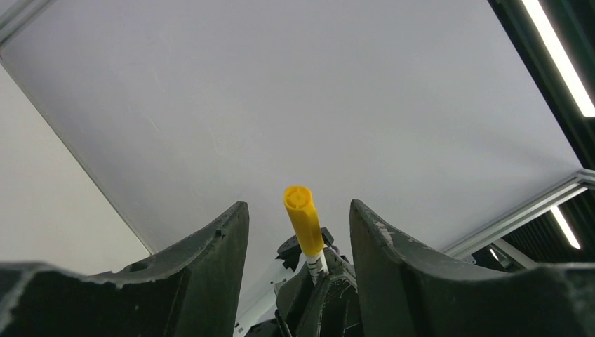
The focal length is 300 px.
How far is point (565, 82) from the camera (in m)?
2.021
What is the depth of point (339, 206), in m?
0.734
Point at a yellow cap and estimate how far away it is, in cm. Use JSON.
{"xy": [300, 208], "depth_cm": 12.2}
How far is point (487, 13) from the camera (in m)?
0.631
